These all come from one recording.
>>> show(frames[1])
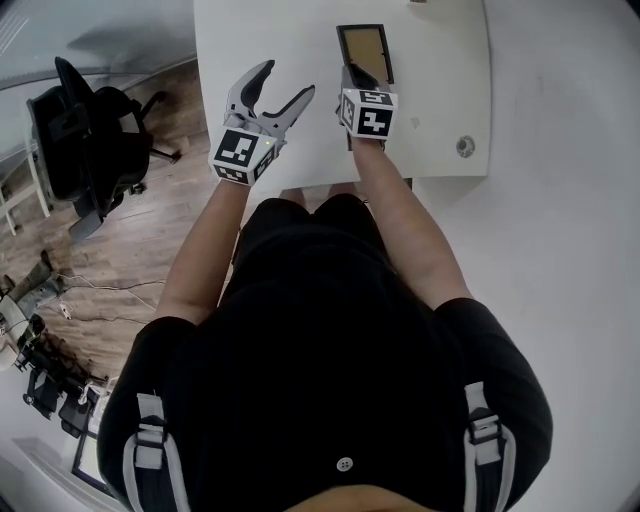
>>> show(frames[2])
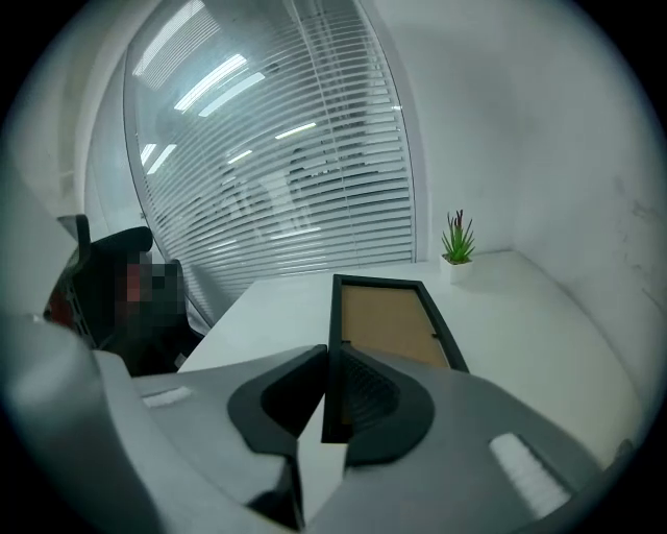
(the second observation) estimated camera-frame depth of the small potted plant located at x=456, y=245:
10.3 inches
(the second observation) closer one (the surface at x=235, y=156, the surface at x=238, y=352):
the surface at x=238, y=352
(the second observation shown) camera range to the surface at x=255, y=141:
12.6 inches
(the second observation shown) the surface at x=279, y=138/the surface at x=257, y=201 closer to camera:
the surface at x=279, y=138
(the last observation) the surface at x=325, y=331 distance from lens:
10.3 inches
